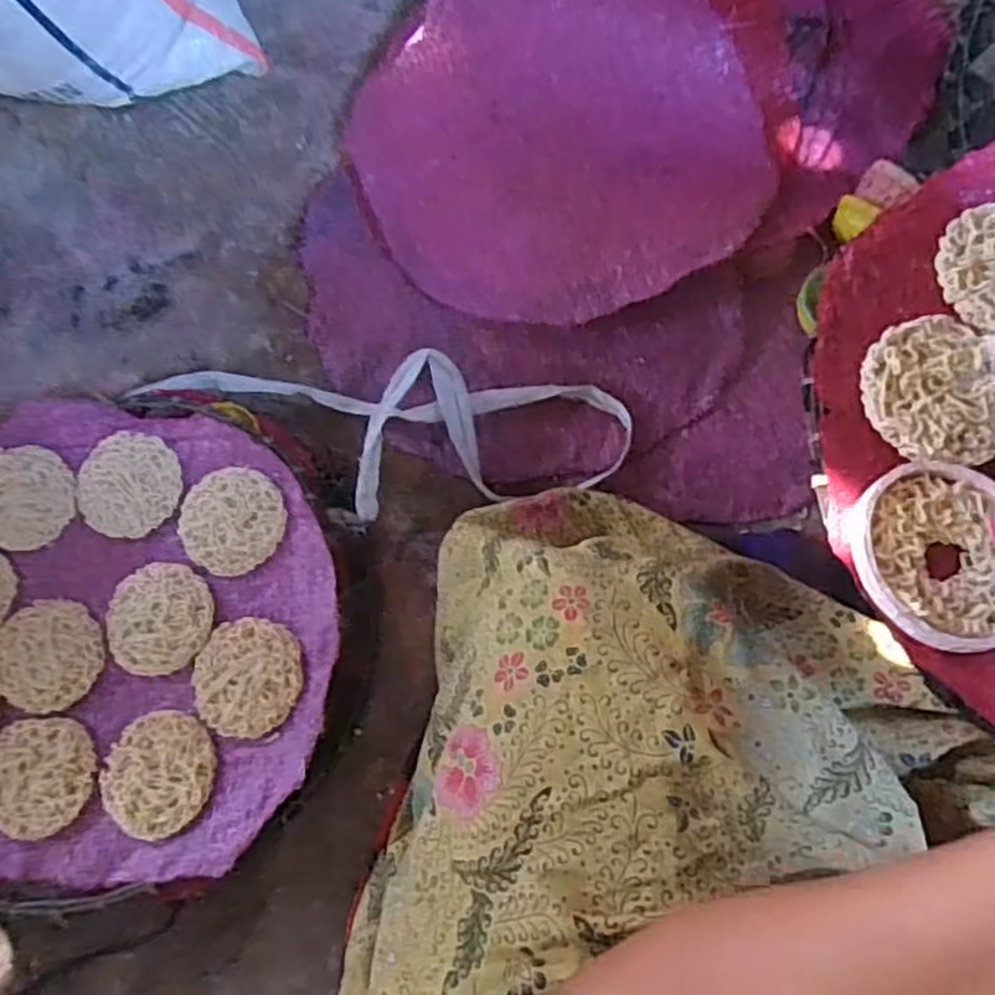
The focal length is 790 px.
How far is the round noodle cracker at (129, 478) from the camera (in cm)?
58.7
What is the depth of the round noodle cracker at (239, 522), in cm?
57.1
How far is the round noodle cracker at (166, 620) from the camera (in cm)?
55.5
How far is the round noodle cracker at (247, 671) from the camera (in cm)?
53.8
